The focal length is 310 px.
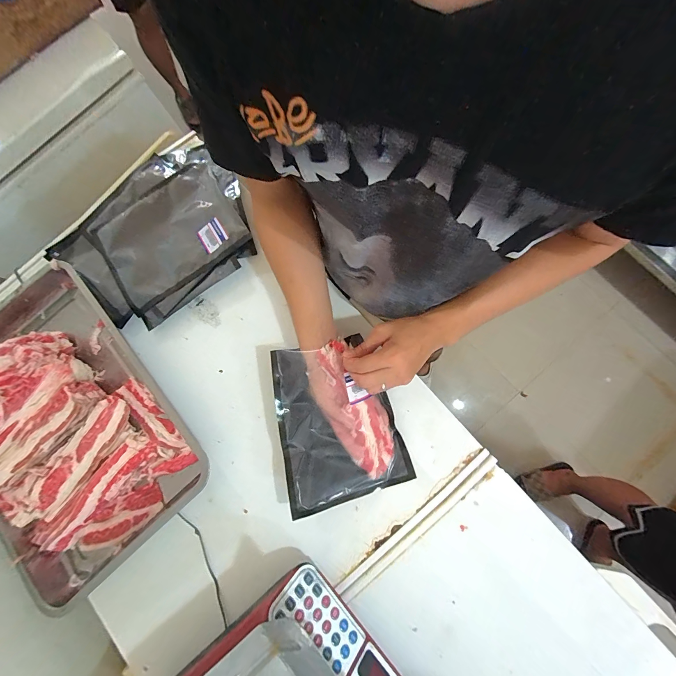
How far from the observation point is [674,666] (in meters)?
0.423

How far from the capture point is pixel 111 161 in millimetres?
784

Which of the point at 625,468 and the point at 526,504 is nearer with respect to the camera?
the point at 526,504

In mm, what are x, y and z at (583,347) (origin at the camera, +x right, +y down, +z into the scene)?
(1247, 49, 1560)

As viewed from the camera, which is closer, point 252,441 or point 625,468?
point 252,441

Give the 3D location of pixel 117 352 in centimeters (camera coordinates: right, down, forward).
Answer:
(-38.7, 2.6, 54.0)

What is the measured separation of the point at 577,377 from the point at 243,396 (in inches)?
66.17

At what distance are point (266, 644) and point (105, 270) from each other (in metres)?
0.630

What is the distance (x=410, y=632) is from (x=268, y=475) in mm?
311

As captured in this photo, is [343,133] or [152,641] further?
[152,641]

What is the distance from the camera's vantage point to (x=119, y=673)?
48.8 cm

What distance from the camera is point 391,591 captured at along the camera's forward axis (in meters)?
0.473

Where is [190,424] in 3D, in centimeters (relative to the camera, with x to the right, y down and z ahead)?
(-24.4, 14.3, 50.8)

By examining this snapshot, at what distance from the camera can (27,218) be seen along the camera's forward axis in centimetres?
74.0

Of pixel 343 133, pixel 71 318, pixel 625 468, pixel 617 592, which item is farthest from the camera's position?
pixel 625 468

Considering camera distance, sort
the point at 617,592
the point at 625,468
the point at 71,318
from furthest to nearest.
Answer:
the point at 625,468 > the point at 71,318 > the point at 617,592

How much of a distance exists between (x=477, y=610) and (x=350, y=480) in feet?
0.866

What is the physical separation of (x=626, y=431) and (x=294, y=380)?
5.870ft

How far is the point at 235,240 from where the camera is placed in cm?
52.8

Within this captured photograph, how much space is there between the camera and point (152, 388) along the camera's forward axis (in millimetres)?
527

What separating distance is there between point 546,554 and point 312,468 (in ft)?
1.222

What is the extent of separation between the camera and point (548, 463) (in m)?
1.382

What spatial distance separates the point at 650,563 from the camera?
829 mm
